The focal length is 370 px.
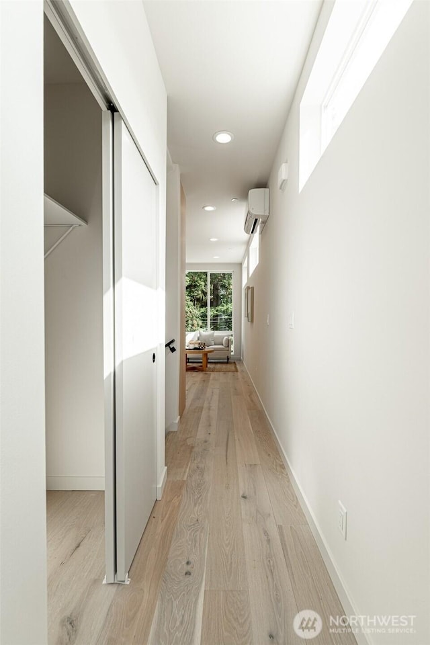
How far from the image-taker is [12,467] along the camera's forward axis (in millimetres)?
699

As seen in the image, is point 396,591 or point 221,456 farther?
point 221,456

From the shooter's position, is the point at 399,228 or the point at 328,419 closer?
the point at 399,228

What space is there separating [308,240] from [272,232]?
1.59 m

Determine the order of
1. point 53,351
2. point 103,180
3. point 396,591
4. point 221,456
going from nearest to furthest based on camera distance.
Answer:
point 396,591 → point 103,180 → point 53,351 → point 221,456

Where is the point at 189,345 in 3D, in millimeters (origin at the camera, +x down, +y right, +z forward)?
(507, -568, 8266)

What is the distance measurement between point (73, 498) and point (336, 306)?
1.89 metres

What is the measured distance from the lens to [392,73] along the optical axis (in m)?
1.07

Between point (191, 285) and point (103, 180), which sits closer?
point (103, 180)

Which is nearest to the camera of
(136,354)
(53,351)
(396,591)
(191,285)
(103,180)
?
(396,591)

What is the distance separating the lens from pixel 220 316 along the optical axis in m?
10.2

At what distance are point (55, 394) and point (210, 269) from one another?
8.06 meters

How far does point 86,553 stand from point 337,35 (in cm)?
269

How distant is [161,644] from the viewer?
1223 millimetres

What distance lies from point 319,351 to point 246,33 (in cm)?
172

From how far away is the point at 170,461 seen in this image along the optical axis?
9.14ft

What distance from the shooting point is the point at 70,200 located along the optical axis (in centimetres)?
229

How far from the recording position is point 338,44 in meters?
1.78

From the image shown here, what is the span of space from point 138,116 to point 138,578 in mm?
2042

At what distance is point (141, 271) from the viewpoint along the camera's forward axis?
6.11 ft

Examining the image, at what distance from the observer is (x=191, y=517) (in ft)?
6.59

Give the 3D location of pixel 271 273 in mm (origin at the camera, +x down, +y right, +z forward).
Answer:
(-499, 574, 3707)

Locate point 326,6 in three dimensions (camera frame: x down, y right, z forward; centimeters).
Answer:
(-147, 52, 171)
